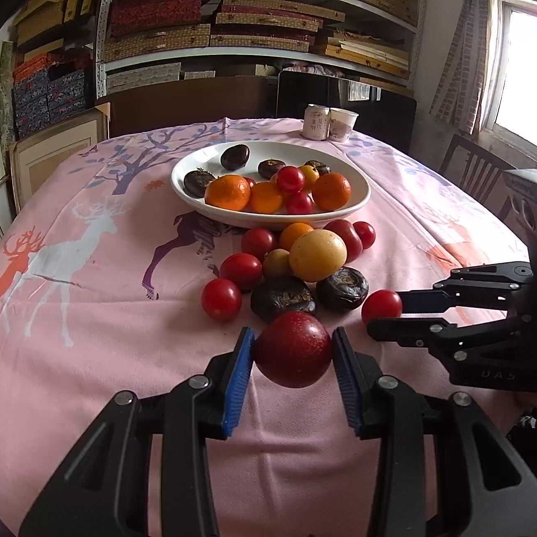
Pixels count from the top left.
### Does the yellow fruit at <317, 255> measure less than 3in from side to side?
Yep.

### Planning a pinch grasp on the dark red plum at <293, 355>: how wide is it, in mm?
36mm.

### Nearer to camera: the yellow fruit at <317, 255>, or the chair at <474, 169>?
The yellow fruit.

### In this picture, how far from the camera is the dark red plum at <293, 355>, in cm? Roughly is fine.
11cm.

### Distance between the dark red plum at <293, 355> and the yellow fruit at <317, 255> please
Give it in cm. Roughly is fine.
9cm.

